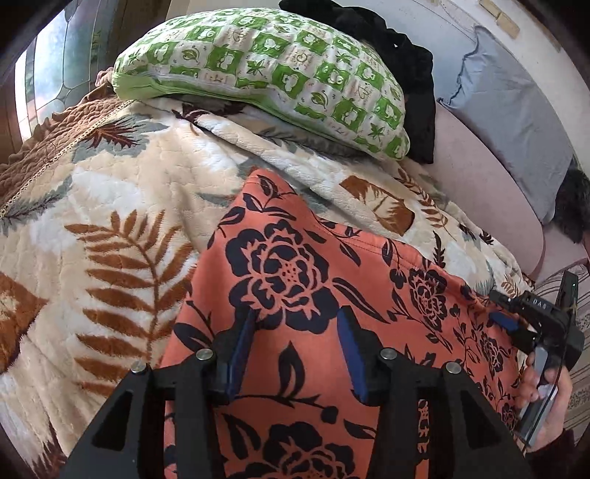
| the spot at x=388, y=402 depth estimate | 5 centimeters |
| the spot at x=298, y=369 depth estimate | 11 centimeters |
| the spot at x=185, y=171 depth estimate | 20 centimeters |
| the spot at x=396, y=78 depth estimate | 33 centimeters |
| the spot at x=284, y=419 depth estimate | 9 centimeters |
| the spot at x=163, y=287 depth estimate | 13 centimeters |
